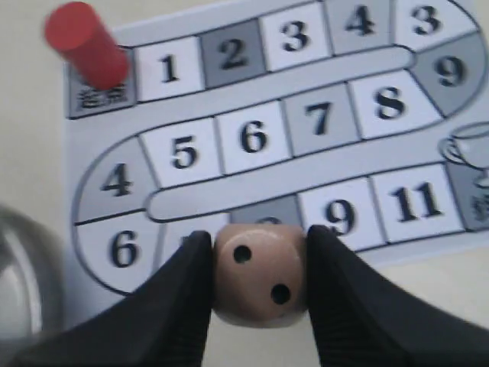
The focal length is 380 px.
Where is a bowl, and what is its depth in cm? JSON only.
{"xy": [23, 261], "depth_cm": 22.2}
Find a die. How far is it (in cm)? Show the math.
Pixel: (260, 274)
Opposite edges: (259, 223), (259, 327)
Apparent size = 327 - 223 = 104 px
Physical size ~ 2.9 cm
Depth = focal length * physical size / apparent size = 380 * 2.9 / 104 = 10.6 cm
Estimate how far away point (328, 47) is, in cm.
26.9
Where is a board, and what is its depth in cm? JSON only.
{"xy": [260, 130], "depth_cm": 25.8}
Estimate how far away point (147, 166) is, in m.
0.259
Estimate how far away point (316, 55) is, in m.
0.268
